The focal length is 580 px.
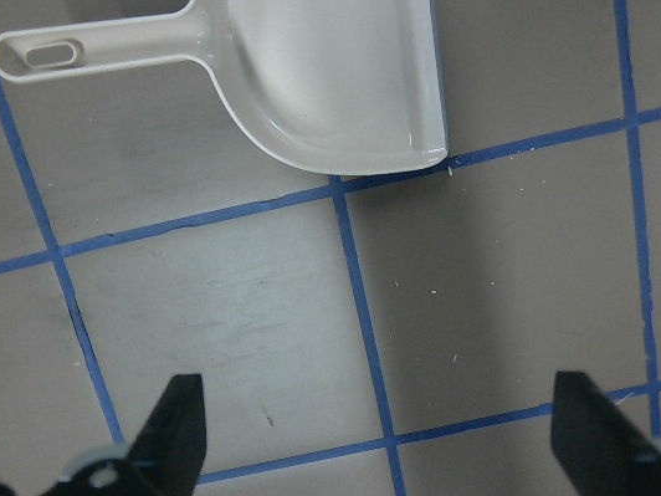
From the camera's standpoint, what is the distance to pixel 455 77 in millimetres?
446

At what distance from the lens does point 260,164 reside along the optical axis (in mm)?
464

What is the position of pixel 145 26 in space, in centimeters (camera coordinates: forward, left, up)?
(39.7, 12.7, 15.2)

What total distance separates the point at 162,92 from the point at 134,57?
0.153ft

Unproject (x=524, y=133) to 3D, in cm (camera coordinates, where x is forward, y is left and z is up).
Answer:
(45.7, -15.4, 9.1)

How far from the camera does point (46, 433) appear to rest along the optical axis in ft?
1.73

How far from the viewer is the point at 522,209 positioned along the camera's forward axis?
1.555 feet

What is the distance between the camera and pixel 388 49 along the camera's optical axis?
439 mm

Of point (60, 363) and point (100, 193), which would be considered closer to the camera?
point (100, 193)

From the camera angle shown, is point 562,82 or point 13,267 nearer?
point 562,82

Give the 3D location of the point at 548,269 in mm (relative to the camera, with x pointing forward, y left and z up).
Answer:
(488, -184, -18)

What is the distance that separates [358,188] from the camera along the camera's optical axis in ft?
1.54

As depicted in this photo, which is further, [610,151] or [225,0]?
[610,151]

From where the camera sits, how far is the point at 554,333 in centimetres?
50.4

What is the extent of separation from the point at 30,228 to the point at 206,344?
17.3cm

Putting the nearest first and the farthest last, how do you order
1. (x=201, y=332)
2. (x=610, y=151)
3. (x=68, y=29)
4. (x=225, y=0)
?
(x=68, y=29), (x=225, y=0), (x=610, y=151), (x=201, y=332)

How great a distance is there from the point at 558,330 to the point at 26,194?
1.503 ft

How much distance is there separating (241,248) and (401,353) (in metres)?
0.17

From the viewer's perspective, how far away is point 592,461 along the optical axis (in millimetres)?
122

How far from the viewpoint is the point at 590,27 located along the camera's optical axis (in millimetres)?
435

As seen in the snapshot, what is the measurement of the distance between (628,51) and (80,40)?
15.69 inches

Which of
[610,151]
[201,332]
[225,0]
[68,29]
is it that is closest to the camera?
[68,29]

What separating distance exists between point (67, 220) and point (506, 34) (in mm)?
377
